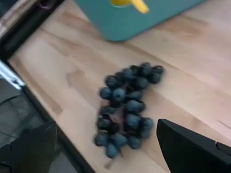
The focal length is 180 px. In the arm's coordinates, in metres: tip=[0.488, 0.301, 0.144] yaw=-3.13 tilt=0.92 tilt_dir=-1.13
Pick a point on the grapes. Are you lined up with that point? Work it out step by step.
Grapes: at (127, 112)
Where the gripper would land if it went straight down: (158, 159)
Error right in the picture ≈ -0.023 m
Error up in the picture ≈ 0.054 m
Picture right, in the arm's axes = (cos(yaw), sin(yaw)) = (cos(-3.13), sin(-3.13)) = (-1.000, -0.012)
Picture up, in the arm's axes = (-sin(yaw), cos(yaw)) = (0.012, -1.000)
Move = error right * picture right + error up * picture up = -0.023 * (-1.000, -0.012) + 0.054 * (0.012, -1.000) = (0.024, -0.054) m
Goal = tip + move = (0.488, 0.301) + (0.024, -0.054) = (0.512, 0.247) m
Length of the move = sqrt(0.024^2 + (-0.054)^2) = 0.059 m
Lined up (within 0.02 m)? 0.059 >= 0.02, so no
